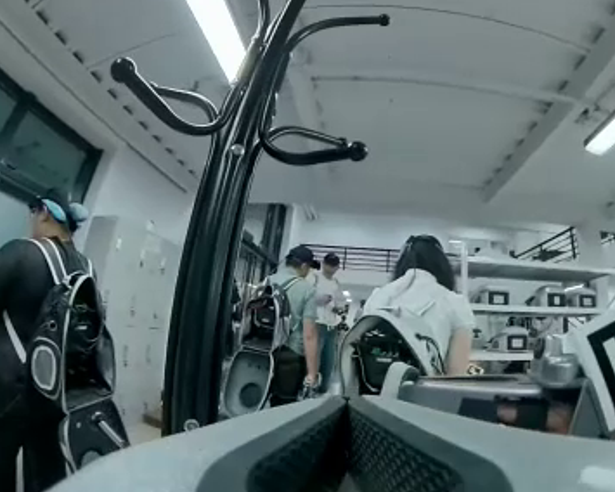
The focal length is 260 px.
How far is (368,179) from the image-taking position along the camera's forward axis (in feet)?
9.255

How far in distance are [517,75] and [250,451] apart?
228.6 cm

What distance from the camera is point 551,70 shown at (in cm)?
117.6

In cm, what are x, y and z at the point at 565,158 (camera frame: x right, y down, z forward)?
(235.0, -89.8, 174.7)

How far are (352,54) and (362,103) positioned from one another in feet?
1.399

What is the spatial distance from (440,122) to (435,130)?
10.7 centimetres

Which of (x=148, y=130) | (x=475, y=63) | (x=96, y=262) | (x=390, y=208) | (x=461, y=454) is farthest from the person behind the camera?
(x=390, y=208)

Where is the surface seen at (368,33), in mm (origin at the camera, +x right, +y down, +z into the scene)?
(334, -1323, 1387)

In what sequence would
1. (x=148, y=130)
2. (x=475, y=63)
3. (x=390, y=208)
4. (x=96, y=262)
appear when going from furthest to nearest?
(x=390, y=208)
(x=148, y=130)
(x=96, y=262)
(x=475, y=63)

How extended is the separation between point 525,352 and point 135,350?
3596 millimetres

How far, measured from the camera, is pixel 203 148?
2565mm

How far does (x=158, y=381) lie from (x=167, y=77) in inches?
105.20

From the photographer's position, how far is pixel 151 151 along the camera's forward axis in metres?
2.407

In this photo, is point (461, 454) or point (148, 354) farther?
point (148, 354)

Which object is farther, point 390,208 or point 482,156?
point 390,208

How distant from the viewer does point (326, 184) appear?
2.896 m

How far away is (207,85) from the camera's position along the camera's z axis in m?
1.833

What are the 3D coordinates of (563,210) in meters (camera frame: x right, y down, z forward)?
(3.029, -0.516, 2.314)

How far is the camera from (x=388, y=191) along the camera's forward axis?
2.863 meters

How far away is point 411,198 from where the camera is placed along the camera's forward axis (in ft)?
9.166

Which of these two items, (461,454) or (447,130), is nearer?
(461,454)

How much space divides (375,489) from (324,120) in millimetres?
2384

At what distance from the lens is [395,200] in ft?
9.329
